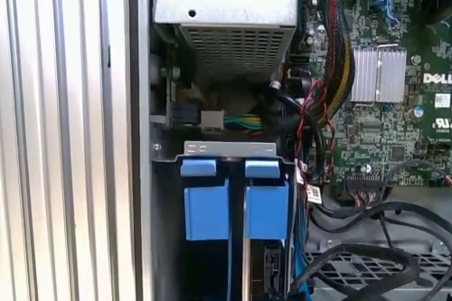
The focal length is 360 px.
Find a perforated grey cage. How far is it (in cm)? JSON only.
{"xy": [238, 22], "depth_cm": 15.5}
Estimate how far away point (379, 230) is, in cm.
32.9
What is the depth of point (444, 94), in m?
0.302
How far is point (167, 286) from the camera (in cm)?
21.9
